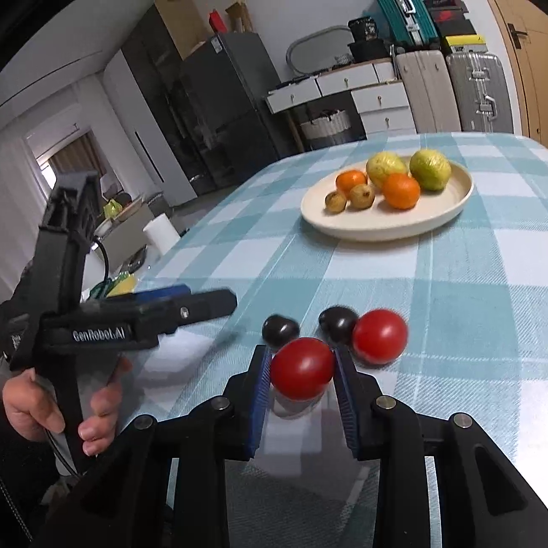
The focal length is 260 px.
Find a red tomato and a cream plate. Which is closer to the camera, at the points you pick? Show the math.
Red tomato: at (302, 368), depth ≈ 10.9 cm
Cream plate: at (453, 207), depth ≈ 18.0 cm
Compare the depths: 10.9 < 18.0
Answer: red tomato
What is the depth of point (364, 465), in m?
0.104
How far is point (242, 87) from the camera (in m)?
1.479
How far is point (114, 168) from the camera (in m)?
2.452
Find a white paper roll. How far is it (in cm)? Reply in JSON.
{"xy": [160, 232], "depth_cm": 57.7}
